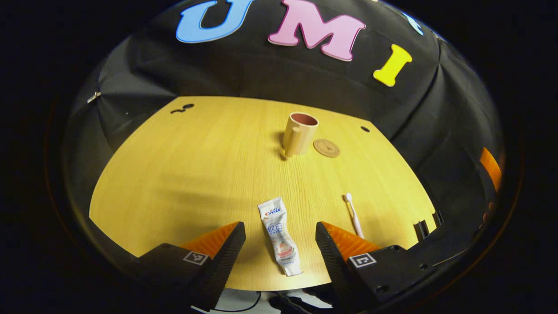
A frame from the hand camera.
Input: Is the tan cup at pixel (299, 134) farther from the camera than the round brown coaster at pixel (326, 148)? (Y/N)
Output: N
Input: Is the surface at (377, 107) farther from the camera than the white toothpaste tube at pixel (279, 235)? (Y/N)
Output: Y
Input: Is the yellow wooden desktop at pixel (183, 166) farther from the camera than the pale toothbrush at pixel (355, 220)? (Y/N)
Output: Y
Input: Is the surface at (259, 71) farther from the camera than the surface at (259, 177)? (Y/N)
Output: Y
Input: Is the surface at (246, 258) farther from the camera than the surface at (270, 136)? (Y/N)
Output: N
